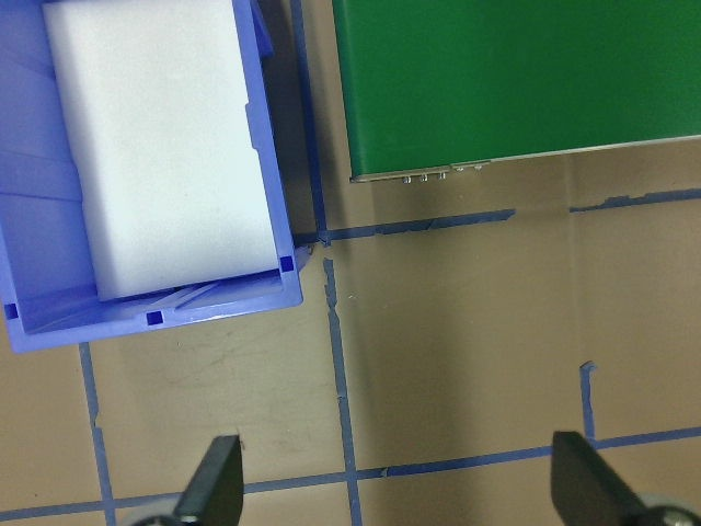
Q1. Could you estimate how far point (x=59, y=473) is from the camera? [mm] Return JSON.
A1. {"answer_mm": 510}

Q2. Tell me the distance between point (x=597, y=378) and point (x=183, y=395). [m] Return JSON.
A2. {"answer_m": 0.414}

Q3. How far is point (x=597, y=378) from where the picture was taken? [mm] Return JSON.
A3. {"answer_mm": 508}

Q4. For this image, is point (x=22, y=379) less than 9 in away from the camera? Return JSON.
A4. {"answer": false}

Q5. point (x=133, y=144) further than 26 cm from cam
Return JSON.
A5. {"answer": true}

